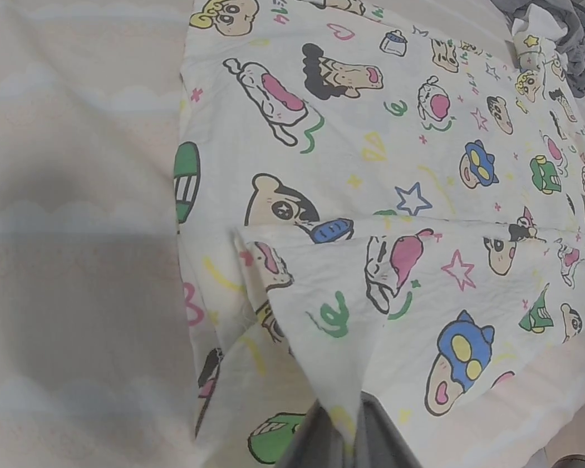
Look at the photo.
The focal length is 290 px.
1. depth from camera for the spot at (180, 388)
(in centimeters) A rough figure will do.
11 cm
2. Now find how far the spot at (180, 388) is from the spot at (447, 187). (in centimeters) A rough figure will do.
19 cm
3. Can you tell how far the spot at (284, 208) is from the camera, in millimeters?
132 mm
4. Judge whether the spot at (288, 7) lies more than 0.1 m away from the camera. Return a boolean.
True
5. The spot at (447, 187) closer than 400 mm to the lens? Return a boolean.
True
